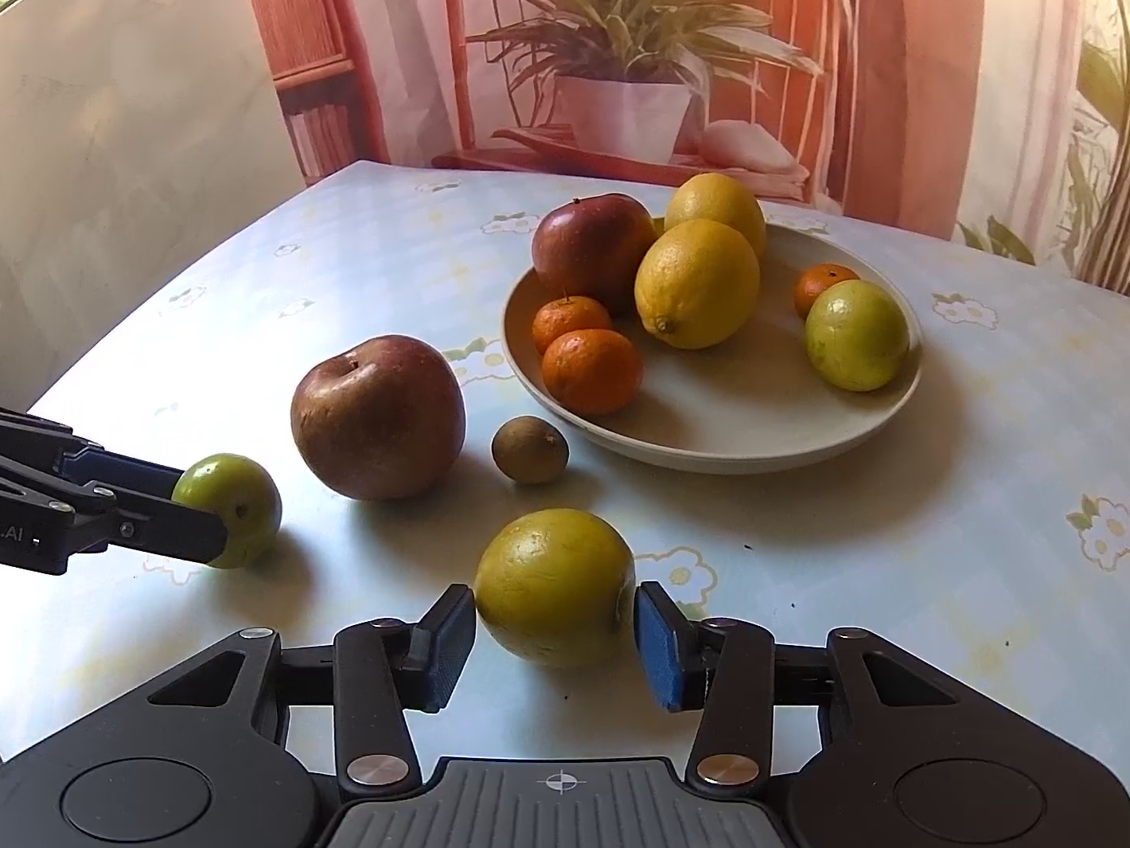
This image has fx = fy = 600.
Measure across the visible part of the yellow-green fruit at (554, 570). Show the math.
Real size ≈ 4.0 cm
Endpoints: (544, 667), (561, 508)
Apparent size = √((561 − 544)² + (667 − 508)²) = 160 px
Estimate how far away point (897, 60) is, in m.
0.347
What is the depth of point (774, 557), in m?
0.195
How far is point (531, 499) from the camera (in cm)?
22.6
